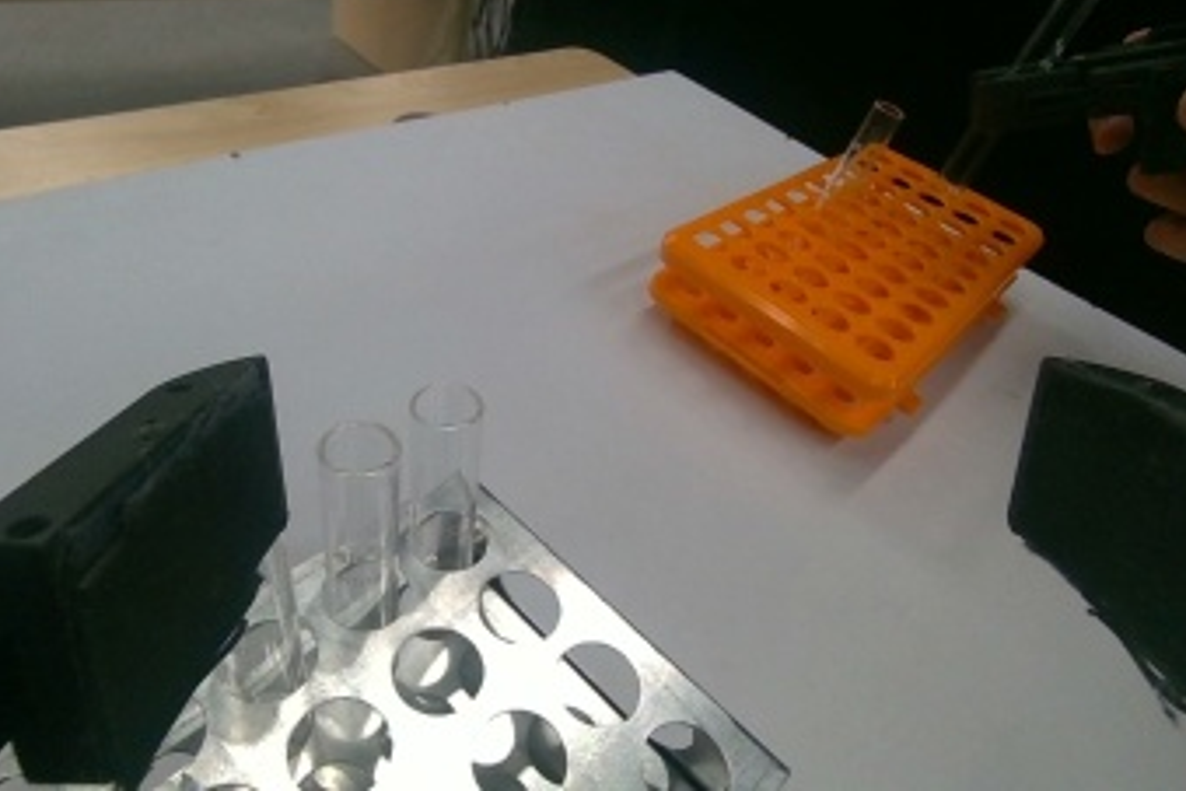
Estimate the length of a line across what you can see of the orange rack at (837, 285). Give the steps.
Actual span: about 12.7 cm
Opposite edges: (746, 196), (954, 343)
Span in the image = sqrt((954 - 746)^2 + (343 - 196)^2) = 255 px
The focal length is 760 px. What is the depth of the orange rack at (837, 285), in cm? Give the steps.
Depth = focal length * actual span / span in the image = 760 * 12.7 / 255 = 37.9 cm
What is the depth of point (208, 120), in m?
0.473
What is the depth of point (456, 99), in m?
0.575
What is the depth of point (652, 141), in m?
0.543
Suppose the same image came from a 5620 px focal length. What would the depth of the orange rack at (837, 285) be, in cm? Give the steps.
Depth = focal length * actual span / span in the image = 5620 * 12.7 / 255 = 279.9 cm
